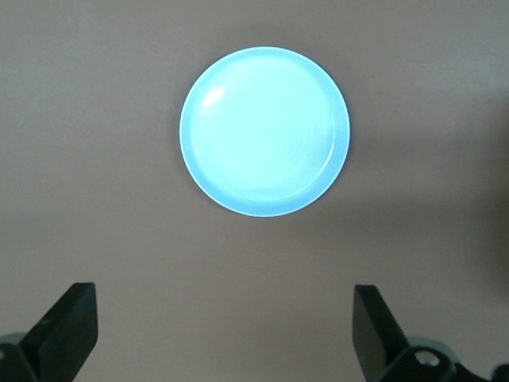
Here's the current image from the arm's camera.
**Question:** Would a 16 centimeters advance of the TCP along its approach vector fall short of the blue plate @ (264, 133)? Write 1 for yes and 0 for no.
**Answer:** 1

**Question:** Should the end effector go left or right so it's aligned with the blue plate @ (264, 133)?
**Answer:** That's right.

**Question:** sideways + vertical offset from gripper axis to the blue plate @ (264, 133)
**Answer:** It's 2.4 centimeters to the right and 4.6 centimeters up in the gripper's frame.

